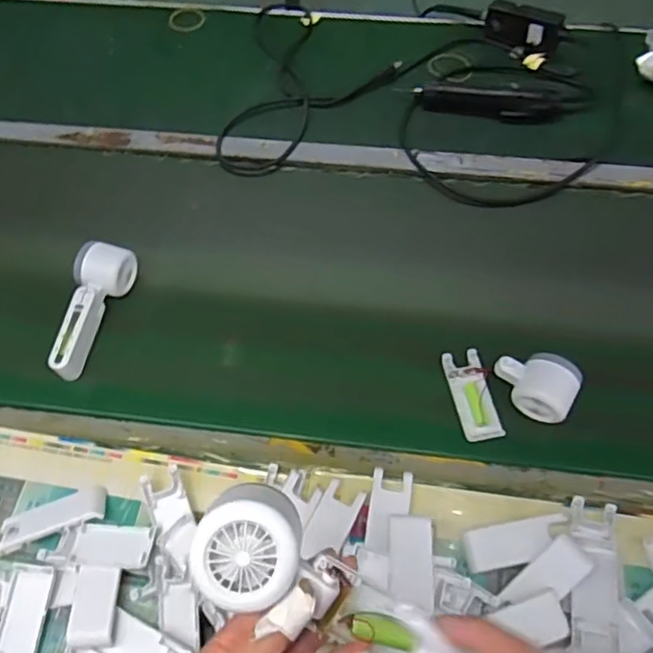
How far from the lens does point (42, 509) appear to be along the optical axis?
23.97 inches

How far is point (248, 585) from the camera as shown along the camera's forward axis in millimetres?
322

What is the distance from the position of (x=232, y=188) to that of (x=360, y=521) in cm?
48.0

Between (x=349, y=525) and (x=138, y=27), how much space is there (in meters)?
0.892

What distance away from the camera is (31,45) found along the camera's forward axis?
1025mm

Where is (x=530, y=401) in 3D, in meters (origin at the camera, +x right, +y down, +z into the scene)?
(0.214, 0.079, 0.651)

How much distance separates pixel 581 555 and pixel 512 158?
526mm

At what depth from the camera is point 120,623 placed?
1.804ft

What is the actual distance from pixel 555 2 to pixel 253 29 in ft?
5.959

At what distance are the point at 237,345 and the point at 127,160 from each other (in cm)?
31.9

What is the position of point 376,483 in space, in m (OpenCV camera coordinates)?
(0.050, 0.154, 0.608)

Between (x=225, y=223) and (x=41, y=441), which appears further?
(x=225, y=223)

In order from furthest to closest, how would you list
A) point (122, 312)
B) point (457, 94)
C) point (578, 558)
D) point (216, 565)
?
point (457, 94), point (122, 312), point (578, 558), point (216, 565)

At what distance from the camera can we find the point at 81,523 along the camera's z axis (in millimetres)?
594

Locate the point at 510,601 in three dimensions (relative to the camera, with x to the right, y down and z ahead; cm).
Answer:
(16.3, 24.4, 55.0)

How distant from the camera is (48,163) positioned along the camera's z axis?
2.895 ft

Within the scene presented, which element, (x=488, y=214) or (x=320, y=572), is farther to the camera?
(x=488, y=214)

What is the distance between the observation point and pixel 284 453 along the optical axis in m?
0.651

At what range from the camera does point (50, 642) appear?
0.556m

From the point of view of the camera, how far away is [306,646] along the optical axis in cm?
36.1

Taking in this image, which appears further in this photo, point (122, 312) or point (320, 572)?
point (122, 312)

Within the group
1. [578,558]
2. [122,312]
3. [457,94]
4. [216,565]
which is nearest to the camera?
[216,565]

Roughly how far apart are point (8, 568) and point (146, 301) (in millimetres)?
332
